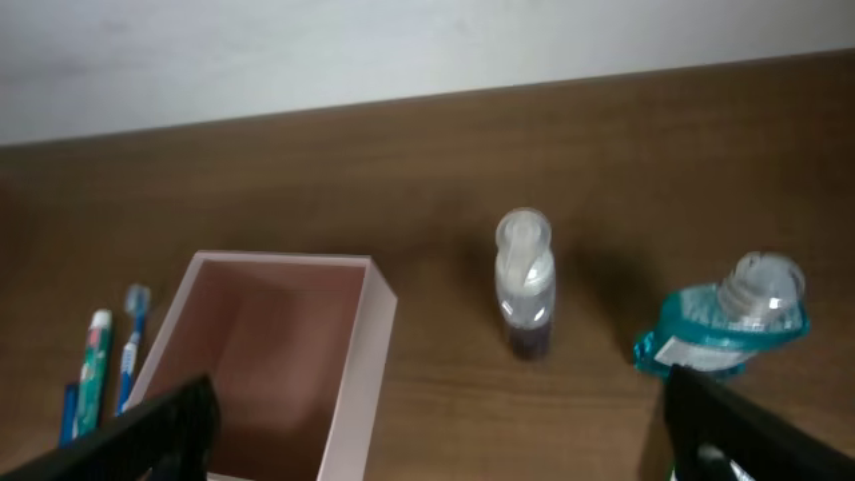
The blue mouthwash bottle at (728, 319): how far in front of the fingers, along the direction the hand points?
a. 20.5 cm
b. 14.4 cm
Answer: b. 14.4 cm
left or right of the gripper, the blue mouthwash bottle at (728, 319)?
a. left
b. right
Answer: b. right
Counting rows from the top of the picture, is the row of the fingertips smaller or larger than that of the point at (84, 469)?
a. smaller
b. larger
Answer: a. smaller
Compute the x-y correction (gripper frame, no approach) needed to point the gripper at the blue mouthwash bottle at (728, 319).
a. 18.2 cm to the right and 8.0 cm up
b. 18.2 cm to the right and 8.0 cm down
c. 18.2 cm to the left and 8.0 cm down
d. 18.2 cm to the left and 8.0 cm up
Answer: b. 18.2 cm to the right and 8.0 cm down
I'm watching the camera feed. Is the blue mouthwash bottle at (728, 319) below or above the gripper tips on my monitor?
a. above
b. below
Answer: a. above
